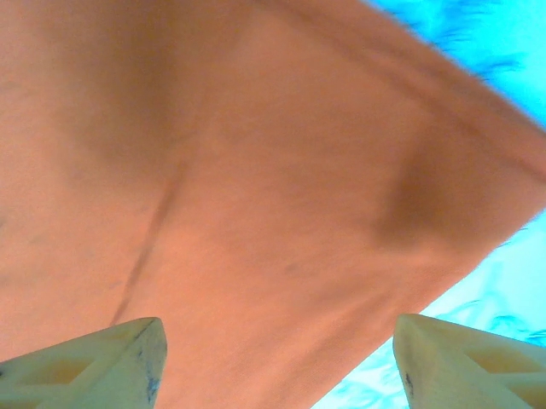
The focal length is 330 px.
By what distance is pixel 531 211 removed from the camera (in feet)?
0.338

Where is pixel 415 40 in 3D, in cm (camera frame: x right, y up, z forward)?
(3.9, 4.6, 9.3)

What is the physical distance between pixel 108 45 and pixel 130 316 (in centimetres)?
11.9

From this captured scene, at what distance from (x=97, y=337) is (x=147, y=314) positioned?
0.084 metres

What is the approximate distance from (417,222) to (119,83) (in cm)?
11.4

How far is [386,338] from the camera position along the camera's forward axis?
0.132m

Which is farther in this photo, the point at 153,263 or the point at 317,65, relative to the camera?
the point at 153,263

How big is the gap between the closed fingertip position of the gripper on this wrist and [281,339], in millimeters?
56

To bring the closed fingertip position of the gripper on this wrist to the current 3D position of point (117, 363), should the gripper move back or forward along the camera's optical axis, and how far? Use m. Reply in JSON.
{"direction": "back", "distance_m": 0.026}

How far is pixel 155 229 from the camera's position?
0.449 ft

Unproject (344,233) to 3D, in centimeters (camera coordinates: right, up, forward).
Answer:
(2.4, -1.0, 11.9)

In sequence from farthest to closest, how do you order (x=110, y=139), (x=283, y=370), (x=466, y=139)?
(x=283, y=370) > (x=110, y=139) > (x=466, y=139)

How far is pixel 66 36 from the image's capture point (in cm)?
11.4

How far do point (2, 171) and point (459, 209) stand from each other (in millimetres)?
183

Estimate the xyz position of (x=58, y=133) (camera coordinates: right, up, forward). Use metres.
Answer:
(-0.085, 0.028, 0.129)

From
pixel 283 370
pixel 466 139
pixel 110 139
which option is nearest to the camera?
pixel 466 139

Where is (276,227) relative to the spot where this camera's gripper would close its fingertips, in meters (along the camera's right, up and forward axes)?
(-0.001, 0.027, 0.031)

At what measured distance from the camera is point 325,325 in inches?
5.35

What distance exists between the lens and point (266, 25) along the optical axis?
100mm

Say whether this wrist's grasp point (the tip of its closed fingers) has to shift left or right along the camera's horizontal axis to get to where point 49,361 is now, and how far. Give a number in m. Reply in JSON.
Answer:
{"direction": "left", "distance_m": 0.048}

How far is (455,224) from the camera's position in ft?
0.359

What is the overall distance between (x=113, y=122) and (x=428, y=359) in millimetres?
125

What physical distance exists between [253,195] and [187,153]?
2.9 cm

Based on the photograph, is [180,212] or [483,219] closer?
[483,219]

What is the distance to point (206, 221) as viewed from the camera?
13.0 cm

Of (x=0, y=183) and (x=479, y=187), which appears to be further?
(x=0, y=183)

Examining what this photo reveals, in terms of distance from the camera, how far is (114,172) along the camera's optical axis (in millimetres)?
131
